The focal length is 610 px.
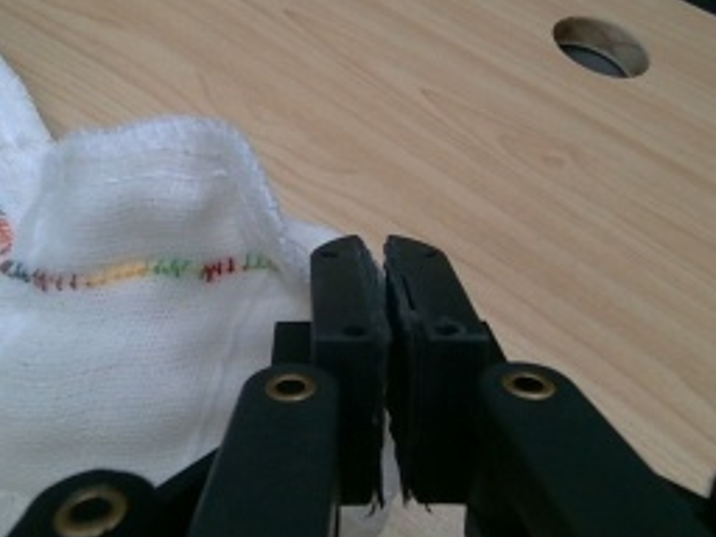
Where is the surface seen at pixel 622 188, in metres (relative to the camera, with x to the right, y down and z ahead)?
(0.105, -0.032, 0.247)

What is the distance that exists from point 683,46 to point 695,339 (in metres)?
0.185

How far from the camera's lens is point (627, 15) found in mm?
327

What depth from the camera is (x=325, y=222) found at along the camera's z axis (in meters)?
0.208

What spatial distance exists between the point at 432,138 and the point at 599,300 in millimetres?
87

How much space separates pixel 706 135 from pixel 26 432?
288 millimetres

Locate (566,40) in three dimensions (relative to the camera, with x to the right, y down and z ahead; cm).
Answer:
(10.7, -11.7, 31.3)

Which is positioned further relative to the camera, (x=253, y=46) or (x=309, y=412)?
(x=253, y=46)

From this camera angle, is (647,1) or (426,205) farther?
(647,1)

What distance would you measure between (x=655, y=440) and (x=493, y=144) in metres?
0.123

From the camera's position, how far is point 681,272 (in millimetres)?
226

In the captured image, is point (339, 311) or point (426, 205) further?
point (426, 205)

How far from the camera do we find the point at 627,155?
10.23 inches

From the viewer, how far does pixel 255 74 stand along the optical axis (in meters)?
0.245

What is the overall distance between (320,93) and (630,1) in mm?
205

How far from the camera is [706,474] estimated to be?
0.183m

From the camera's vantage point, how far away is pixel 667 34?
323 millimetres

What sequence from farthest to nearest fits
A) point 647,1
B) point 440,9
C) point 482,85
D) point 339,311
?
1. point 647,1
2. point 440,9
3. point 482,85
4. point 339,311

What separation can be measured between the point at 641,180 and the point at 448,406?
0.686ft

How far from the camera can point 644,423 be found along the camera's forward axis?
0.618 ft

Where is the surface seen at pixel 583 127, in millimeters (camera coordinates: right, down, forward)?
(97, -61, 265)

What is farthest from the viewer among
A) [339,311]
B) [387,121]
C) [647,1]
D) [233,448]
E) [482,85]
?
[647,1]

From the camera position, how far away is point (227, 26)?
25.9cm
